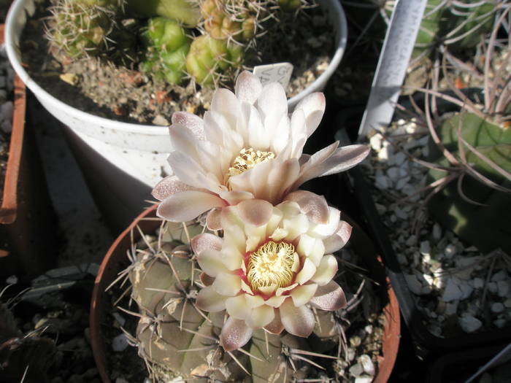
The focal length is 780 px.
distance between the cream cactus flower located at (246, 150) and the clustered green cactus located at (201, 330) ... 5.4 cm
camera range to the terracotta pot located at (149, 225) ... 26.0 cm
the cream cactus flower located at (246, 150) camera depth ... 19.9 cm
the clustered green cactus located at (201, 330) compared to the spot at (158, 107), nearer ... the clustered green cactus located at (201, 330)
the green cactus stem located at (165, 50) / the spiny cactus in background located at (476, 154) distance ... 11.2 cm
